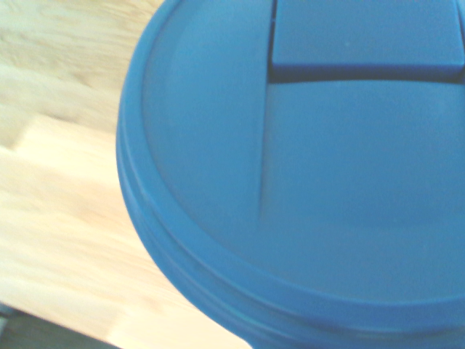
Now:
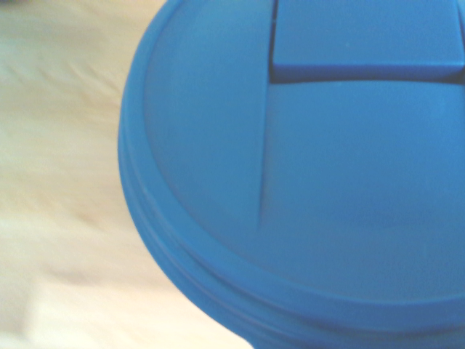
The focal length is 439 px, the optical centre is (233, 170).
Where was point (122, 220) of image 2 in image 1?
[109, 86]
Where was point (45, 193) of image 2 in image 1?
[55, 57]
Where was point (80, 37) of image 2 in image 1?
out of view
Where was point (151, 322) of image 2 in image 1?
[114, 163]
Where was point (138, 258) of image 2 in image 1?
[115, 116]
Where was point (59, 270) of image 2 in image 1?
[54, 115]
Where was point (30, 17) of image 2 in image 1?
out of view
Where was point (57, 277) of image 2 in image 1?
[51, 120]
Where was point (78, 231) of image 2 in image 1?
[73, 89]
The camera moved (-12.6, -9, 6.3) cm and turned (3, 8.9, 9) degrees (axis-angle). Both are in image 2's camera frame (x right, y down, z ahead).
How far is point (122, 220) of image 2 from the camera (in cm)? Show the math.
Same point in image 1: (109, 86)
Lens distortion: small
Without the rotation = (109, 86) rotated by (-3, -8.9, -9) degrees = (22, 132)
Shift in x = 22 - 122 = -100 px
Pixels from centre = 22 - 233 = -211 px
Depth = (focal length × move right - pixels from centre × move ahead) / shift = (439 × (-12.6) - (-211) × 6.3) / (-100) = (-5531.4 - (-1329.3)) / (-100) = -4202.1 / (-100) = 42.0 cm
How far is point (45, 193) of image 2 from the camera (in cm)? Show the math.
Same point in image 1: (55, 57)
Lens distortion: small
Without the rotation = (55, 57) rotated by (-3, -8.9, -9) degrees = (-43, 110)
Shift in x = -43 - 45 = -88 px
Pixels from centre = -43 - 233 = -276 px
Depth = (focal length × move right - pixels from centre × move ahead) / shift = (439 × (-12.6) - (-276) × 6.3) / (-88) = (-5531.4 - (-1738.8)) / (-88) = -3792.6 / (-88) = 43.1 cm
